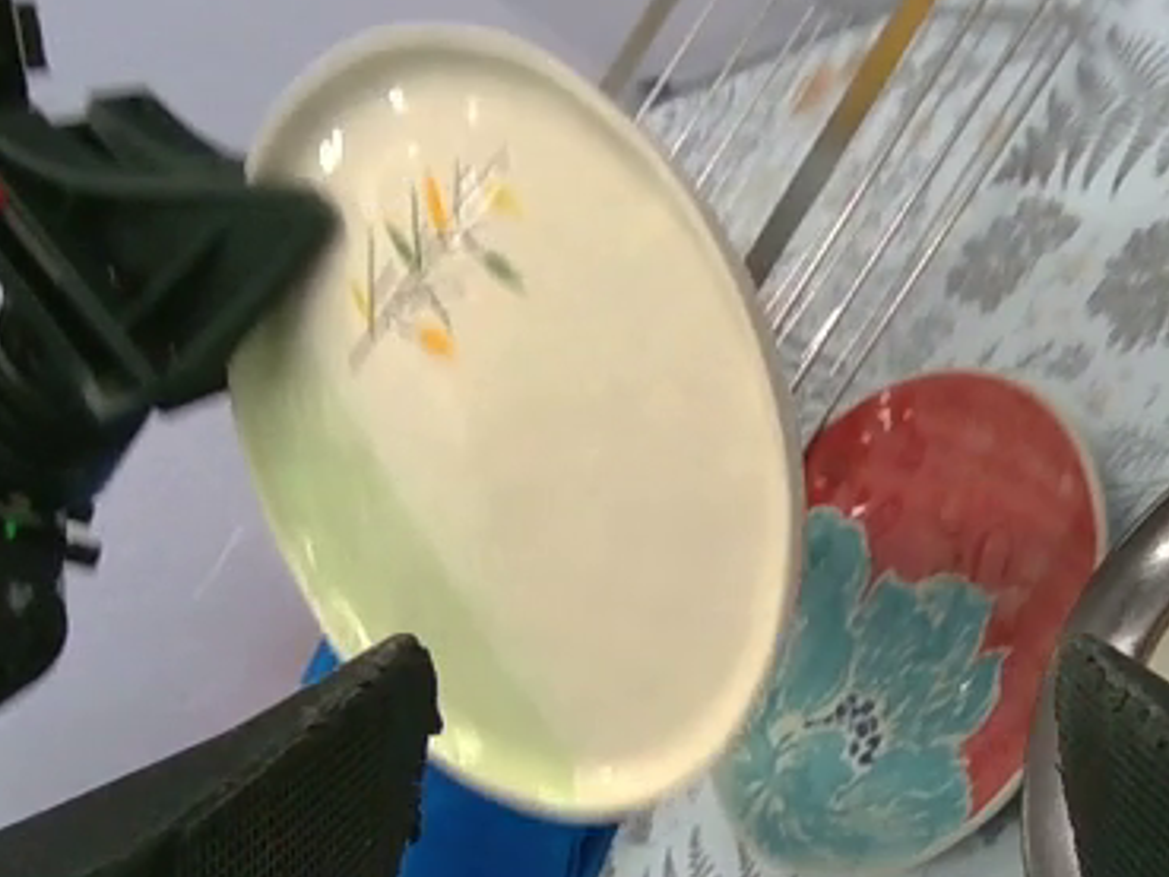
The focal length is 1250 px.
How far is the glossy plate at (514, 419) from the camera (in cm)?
31.8
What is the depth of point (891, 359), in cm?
60.7
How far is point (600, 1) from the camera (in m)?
0.91
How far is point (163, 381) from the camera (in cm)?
37.9
